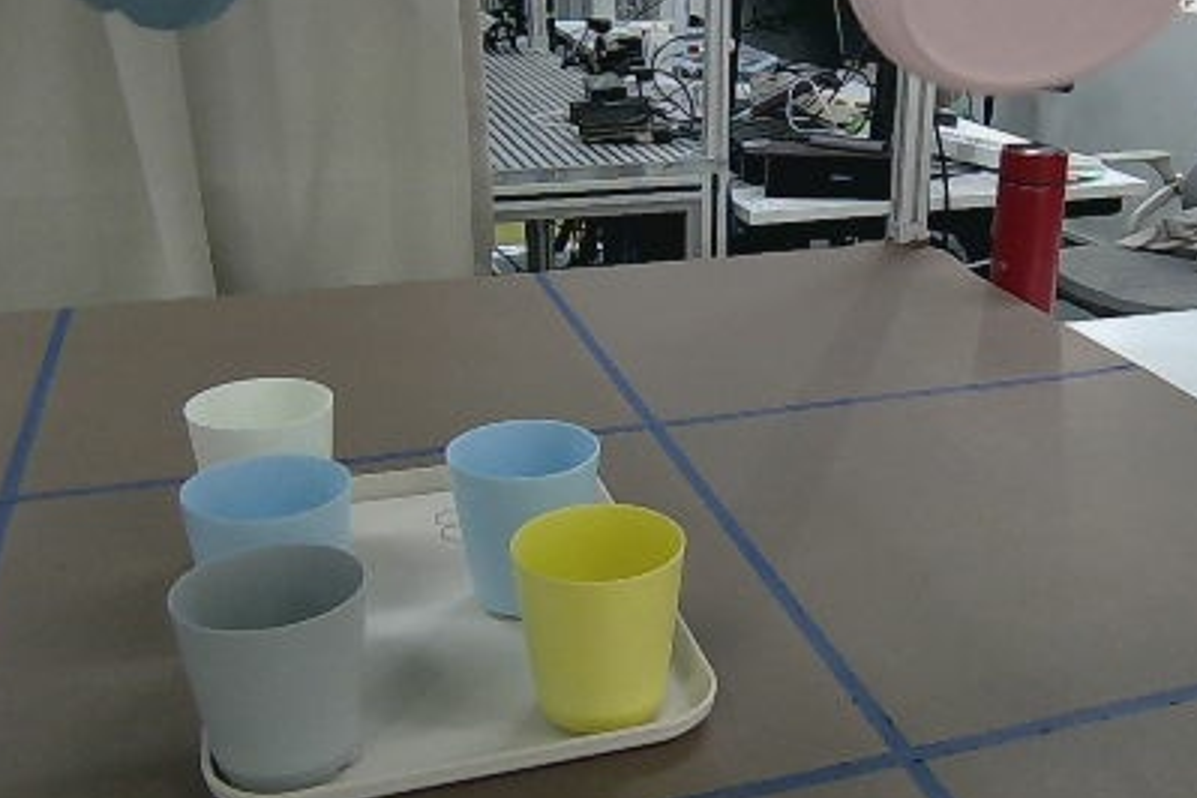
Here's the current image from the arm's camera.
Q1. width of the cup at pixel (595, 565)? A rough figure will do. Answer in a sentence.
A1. A gripper closing on the cup at pixel (595, 565) needs an opening of about 7 centimeters.

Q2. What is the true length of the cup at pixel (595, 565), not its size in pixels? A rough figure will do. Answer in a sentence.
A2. Based on the photo, the length of the cup at pixel (595, 565) is estimated at 10 centimeters.

